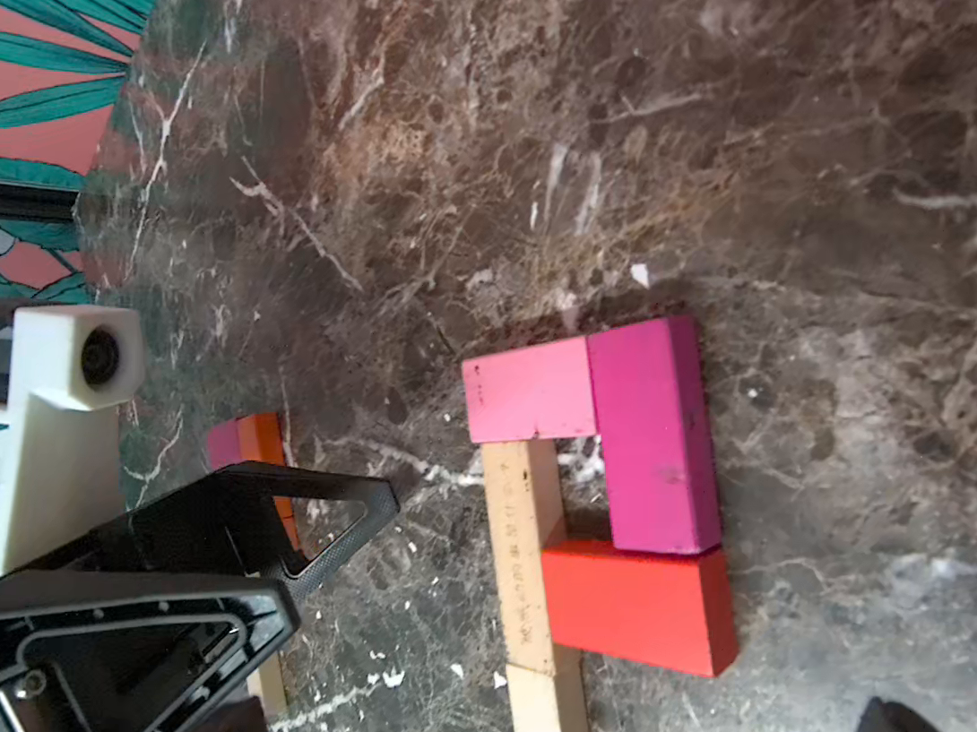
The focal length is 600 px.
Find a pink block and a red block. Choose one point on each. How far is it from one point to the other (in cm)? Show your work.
Pink block: pixel (649, 397), depth ≈ 16.6 cm
Red block: pixel (637, 606), depth ≈ 17.5 cm
Gap in the image plane ≈ 5.6 cm
Depth gap = 17.5 - 16.6 = 0.9 cm
Total distance = √(gap in the image plane² + depth gap²) = √(5.6² + 0.9²) = 5.7 cm
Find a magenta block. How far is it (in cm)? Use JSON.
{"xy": [225, 437], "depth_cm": 39.6}
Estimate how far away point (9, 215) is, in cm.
69.8
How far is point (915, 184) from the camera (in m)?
0.132
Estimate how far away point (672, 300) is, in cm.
17.6
